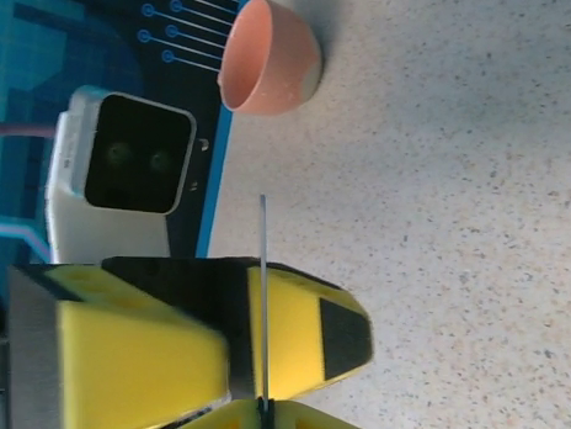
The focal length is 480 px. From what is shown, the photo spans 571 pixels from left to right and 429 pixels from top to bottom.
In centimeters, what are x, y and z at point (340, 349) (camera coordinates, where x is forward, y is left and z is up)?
(15.8, -1.8, -4.5)

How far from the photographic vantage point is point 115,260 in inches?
6.76

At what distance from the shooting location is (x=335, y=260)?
0.461m

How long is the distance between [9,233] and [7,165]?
0.096m

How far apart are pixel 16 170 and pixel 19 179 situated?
1.2 centimetres

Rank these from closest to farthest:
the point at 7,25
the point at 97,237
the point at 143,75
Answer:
the point at 97,237
the point at 7,25
the point at 143,75

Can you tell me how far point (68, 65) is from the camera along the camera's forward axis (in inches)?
26.46

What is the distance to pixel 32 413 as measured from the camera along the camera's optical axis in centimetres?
11.4

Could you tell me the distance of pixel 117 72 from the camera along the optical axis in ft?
2.314

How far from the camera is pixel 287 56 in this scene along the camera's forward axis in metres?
0.481

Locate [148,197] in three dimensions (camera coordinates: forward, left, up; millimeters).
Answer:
(190, 55, 6)

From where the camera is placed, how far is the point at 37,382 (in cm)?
11.3

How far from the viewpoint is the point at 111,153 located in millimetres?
176

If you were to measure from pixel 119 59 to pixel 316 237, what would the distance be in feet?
1.397

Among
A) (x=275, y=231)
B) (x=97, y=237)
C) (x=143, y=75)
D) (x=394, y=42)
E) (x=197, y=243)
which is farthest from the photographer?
(x=197, y=243)

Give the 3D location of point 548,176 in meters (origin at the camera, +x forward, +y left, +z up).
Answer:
(0.296, -0.157, 0.022)

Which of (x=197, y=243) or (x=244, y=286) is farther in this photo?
(x=197, y=243)

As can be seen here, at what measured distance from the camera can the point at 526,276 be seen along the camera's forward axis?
0.975 ft

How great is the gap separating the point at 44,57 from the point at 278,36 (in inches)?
14.76

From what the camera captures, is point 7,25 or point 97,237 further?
point 7,25

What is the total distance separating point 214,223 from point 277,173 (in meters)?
0.184

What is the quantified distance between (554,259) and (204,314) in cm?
20.9

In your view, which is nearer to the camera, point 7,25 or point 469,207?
point 469,207
